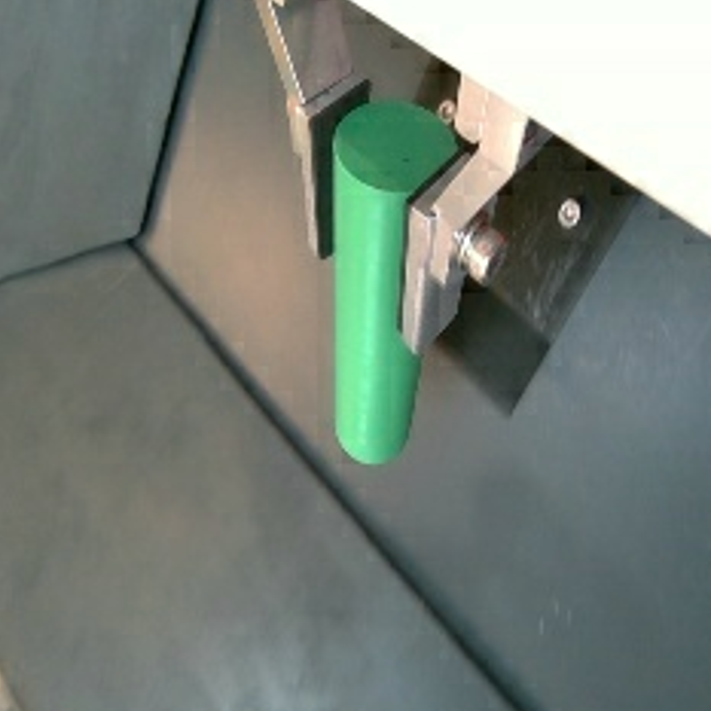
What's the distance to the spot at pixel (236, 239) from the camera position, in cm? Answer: 35 cm.
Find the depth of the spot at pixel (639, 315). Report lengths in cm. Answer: 23 cm.
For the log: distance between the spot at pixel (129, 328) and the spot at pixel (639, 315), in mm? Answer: 347 mm.
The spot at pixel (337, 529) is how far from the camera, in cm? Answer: 32 cm.
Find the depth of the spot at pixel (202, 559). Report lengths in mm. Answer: 314 mm.
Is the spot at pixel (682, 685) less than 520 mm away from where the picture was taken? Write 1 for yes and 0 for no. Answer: 1
